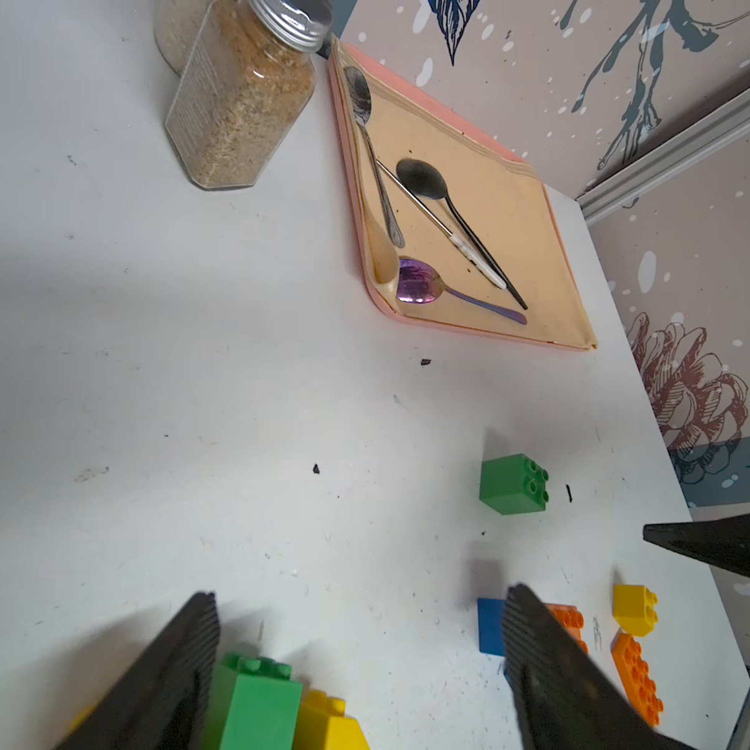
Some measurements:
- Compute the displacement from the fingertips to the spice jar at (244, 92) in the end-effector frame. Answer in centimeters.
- left 5.6 centimeters; up 10.8 centimeters; forward 18.4 centimeters
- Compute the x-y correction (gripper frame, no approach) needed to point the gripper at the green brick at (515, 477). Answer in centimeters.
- right 12.2 centimeters; down 12.9 centimeters
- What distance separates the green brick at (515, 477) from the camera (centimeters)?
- 32.3 centimeters
